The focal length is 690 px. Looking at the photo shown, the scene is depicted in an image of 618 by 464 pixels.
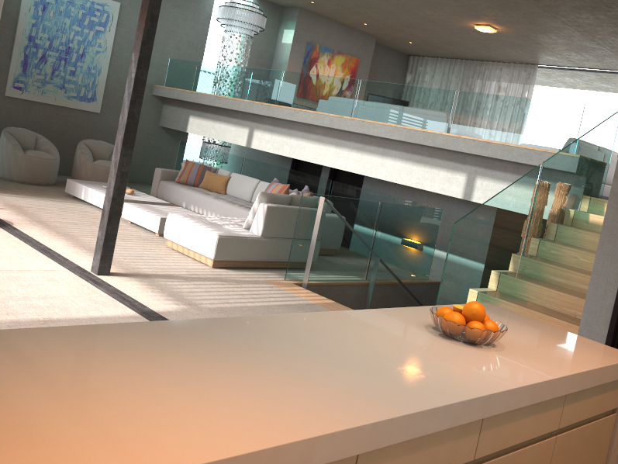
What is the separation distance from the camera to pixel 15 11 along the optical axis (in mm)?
11100

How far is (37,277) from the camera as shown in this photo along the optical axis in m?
5.77

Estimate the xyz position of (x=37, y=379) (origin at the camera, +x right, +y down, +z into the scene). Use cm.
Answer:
(-62, 34, 162)

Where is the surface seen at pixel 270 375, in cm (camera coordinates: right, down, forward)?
(-11, 40, 195)

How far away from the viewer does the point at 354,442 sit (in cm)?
173

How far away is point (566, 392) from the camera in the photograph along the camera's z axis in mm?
2613

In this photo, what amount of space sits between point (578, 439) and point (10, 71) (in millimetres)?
10951

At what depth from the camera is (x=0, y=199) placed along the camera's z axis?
28.8ft

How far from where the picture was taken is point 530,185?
6.46 m

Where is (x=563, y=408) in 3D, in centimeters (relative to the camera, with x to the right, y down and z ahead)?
(97, 67, 267)

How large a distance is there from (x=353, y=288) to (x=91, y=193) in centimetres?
404

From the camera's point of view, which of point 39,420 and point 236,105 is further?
point 236,105

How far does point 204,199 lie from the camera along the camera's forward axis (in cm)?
1033

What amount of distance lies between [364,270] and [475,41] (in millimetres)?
7992

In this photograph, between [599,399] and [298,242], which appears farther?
[298,242]

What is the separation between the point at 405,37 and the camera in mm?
15626

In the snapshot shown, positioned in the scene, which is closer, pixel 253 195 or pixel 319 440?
pixel 319 440

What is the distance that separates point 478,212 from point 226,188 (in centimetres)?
593

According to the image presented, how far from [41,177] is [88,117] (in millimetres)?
2226

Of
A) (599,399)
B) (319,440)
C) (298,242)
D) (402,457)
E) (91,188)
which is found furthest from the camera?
(91,188)

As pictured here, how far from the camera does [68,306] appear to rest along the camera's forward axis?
17.0 ft

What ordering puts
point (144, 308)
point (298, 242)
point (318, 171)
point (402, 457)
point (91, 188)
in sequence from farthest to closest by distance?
point (318, 171), point (91, 188), point (298, 242), point (144, 308), point (402, 457)

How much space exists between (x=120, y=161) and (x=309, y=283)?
2.61 m
